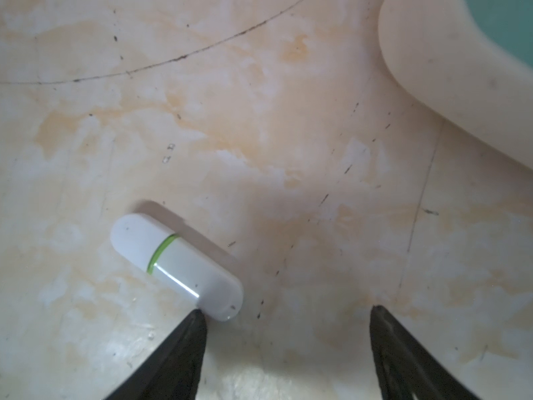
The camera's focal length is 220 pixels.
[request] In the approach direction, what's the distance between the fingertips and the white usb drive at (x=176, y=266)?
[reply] Roughly 8mm
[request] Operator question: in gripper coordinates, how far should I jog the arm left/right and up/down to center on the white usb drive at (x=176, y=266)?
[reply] 47mm to the left, 21mm up
